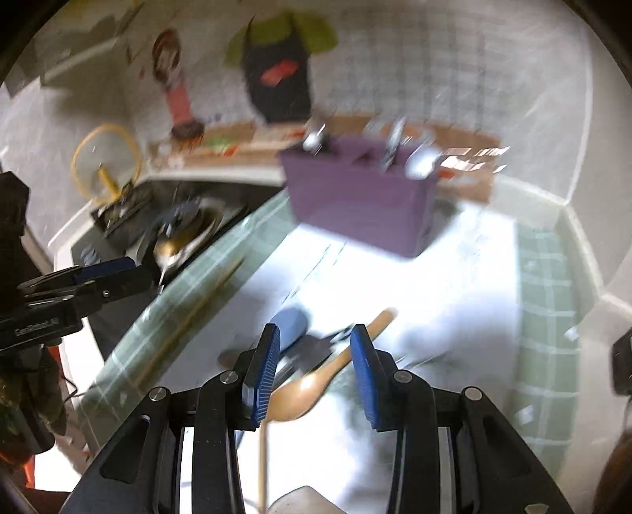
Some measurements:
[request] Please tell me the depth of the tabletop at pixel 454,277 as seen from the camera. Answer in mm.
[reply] 237
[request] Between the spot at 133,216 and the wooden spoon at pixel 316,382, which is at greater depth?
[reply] spot at 133,216
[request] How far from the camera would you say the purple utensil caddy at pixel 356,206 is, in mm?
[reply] 255
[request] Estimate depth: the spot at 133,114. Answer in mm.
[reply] 652
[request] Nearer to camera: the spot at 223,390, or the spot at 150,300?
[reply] spot at 223,390
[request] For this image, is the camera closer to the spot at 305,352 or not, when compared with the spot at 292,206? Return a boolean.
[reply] true
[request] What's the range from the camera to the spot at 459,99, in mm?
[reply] 239
